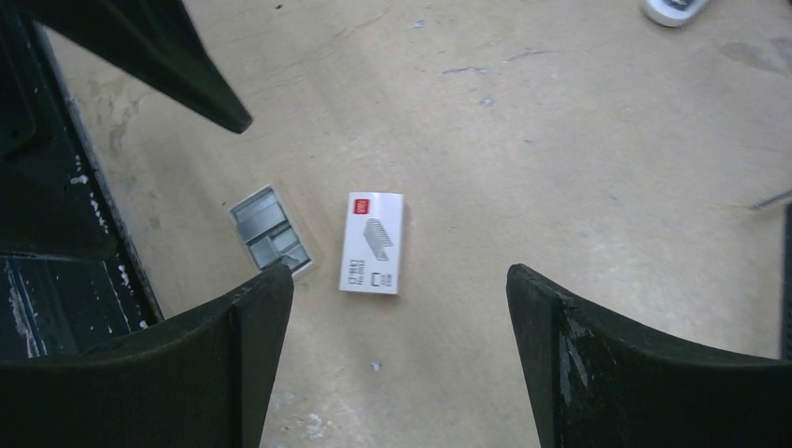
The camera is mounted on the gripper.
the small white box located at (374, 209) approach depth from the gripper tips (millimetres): 64
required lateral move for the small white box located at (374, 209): left
